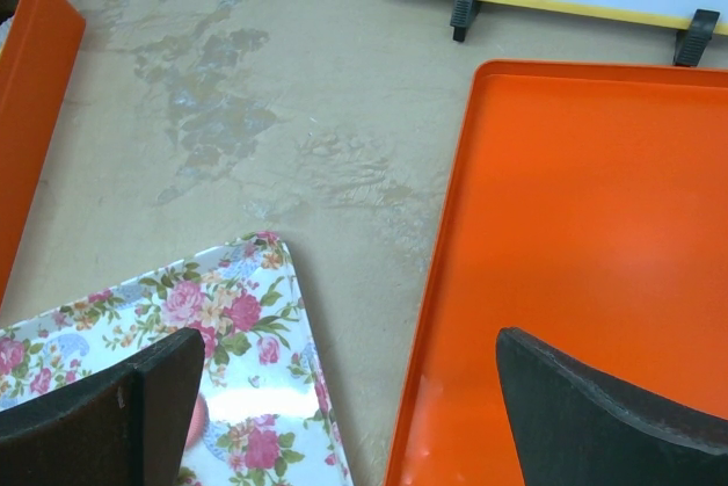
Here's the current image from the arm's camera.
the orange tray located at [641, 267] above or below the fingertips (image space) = Above
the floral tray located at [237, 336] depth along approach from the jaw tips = 105 millimeters
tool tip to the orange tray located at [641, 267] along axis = 114 millimeters
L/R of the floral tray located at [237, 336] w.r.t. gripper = Left
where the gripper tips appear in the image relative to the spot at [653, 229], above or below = Below
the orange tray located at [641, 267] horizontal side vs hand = Right
